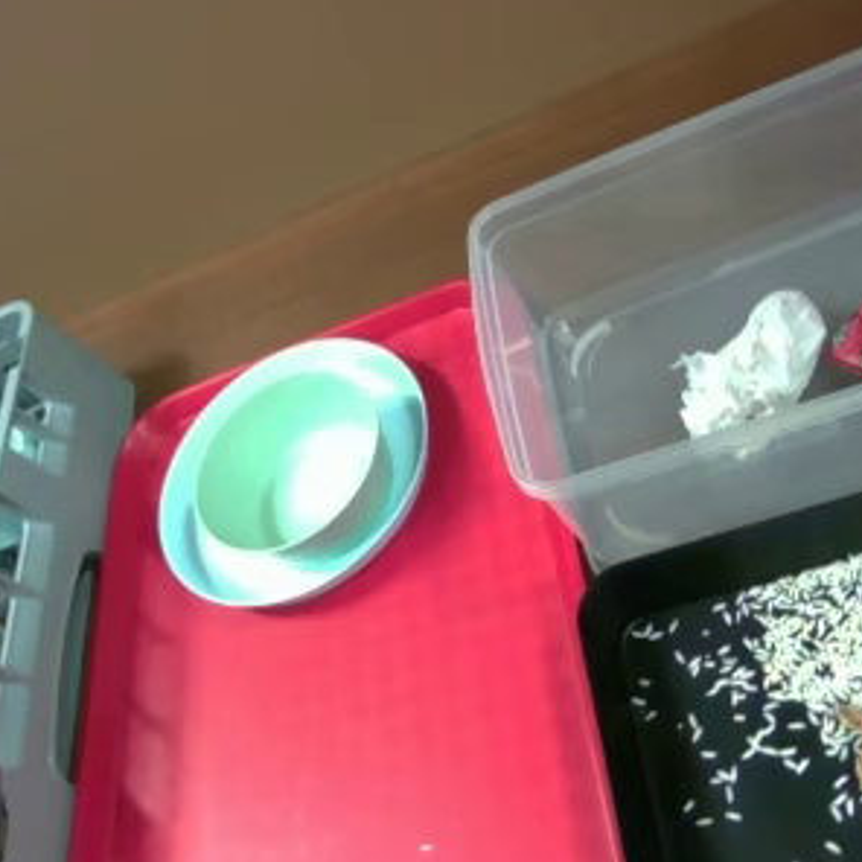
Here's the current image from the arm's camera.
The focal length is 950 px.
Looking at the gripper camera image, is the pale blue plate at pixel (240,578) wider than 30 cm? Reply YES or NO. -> NO
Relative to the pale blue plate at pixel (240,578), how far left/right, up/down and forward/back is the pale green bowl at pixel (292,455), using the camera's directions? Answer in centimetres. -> 2.4 cm right, then 7.0 cm up, then 4.1 cm forward
